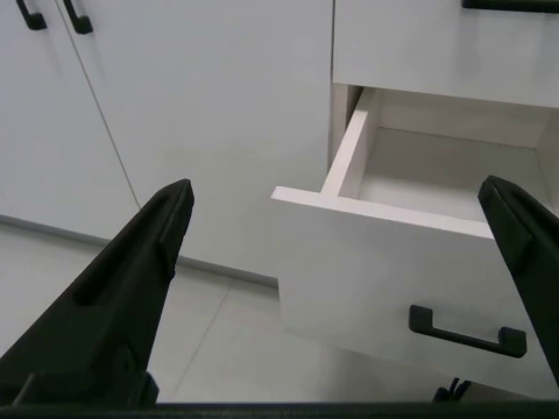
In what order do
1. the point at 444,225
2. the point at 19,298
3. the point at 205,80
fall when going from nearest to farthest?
1. the point at 444,225
2. the point at 205,80
3. the point at 19,298

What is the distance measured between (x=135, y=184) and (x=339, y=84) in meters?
0.42

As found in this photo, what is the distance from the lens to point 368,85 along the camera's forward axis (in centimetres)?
46.5

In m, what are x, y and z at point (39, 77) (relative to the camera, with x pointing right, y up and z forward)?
(-0.374, 0.206, 0.632)

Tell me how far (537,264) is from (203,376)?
722 millimetres

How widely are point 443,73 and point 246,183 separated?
0.33m

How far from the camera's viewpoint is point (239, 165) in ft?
1.99

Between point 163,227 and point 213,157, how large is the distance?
1.693 feet

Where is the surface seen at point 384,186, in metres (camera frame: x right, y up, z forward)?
(0.164, 0.035, 0.582)

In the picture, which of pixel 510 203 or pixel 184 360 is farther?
pixel 184 360

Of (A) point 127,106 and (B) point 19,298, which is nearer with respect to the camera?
(A) point 127,106

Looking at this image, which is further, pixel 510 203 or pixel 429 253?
pixel 429 253

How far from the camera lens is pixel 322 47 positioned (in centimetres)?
45.7

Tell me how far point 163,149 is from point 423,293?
18.49 inches

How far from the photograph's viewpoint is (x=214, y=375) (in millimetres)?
719

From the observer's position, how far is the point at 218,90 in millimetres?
538

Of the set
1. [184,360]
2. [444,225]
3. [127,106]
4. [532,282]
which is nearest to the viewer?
[532,282]

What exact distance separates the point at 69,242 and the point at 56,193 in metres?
0.21

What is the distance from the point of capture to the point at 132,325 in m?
0.09

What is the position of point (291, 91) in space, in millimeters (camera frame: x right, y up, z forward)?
(17, 154, 503)

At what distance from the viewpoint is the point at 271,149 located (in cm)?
56.8

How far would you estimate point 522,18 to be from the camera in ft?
1.22

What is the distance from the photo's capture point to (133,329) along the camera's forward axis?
0.287 feet
